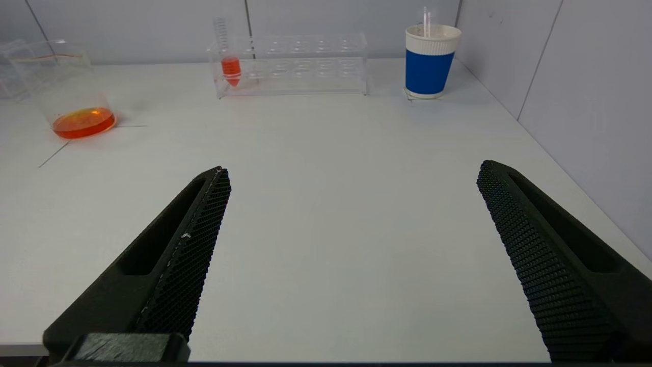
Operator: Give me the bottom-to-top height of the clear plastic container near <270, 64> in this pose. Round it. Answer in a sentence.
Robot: Its top is 5 centimeters up.
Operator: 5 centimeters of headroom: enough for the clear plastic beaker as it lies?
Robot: No
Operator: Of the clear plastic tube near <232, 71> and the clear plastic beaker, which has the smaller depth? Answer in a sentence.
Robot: The nearer one is the clear plastic beaker.
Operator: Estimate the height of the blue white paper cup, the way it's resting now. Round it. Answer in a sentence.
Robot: It stands 9 centimeters high.
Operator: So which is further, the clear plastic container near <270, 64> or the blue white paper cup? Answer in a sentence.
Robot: The clear plastic container sits farther back.
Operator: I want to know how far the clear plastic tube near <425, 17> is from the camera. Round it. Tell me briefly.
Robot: About 61 centimeters from the camera.
